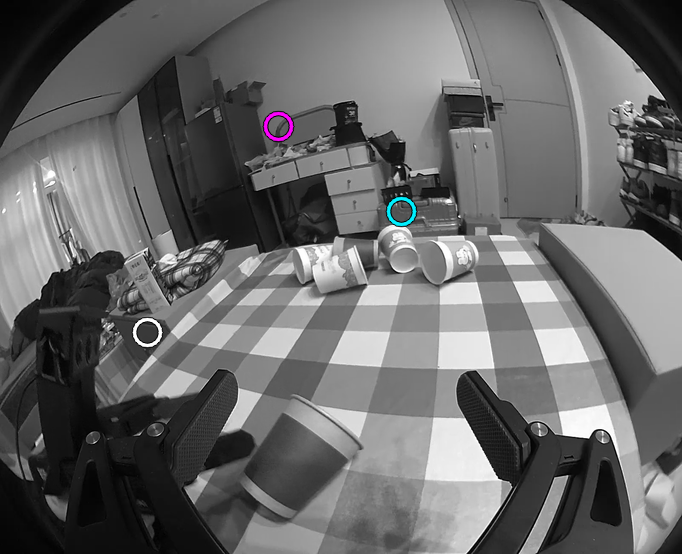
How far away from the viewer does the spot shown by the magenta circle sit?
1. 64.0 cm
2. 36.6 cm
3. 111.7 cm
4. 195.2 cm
4. 195.2 cm

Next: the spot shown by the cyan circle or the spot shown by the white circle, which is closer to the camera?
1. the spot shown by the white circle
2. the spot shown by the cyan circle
1. the spot shown by the white circle

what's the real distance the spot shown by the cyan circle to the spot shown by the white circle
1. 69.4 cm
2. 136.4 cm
2. 136.4 cm

